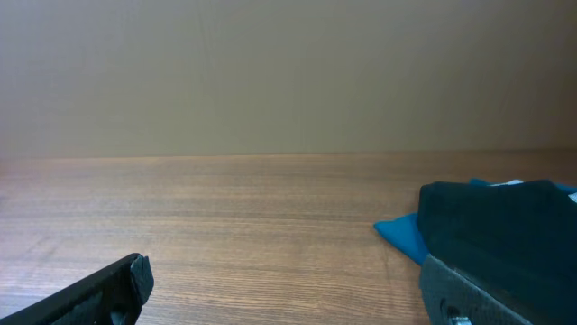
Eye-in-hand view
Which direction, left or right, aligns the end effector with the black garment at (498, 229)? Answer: right
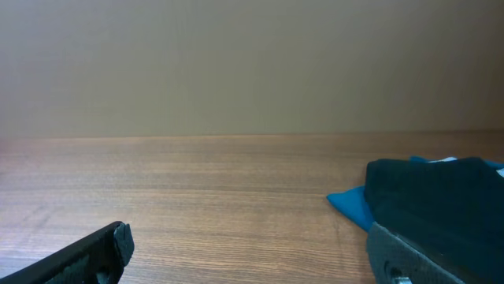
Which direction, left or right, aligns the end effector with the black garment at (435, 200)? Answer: right
